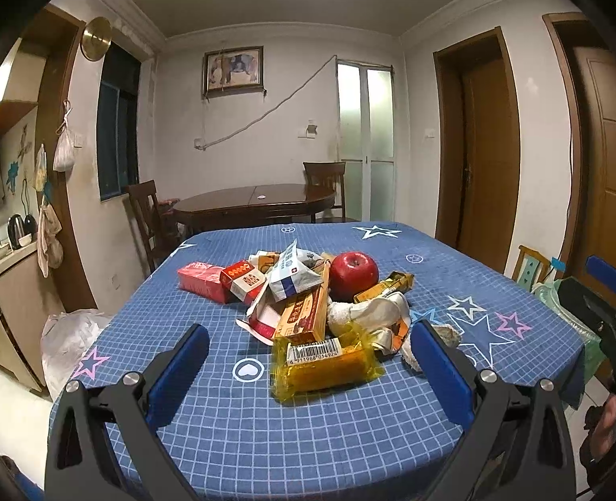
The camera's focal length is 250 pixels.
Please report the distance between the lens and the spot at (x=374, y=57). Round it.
It's roughly 1.96 m from the lens.
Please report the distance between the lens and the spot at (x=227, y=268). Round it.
It's roughly 0.34 m from the lens.
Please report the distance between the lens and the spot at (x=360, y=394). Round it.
It's roughly 0.19 m from the lens.
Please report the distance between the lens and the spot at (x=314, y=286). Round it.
It's roughly 0.29 m from the lens.
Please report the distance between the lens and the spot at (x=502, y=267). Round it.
It's roughly 1.53 m from the lens.
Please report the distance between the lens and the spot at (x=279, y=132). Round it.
It's roughly 2.09 m from the lens.
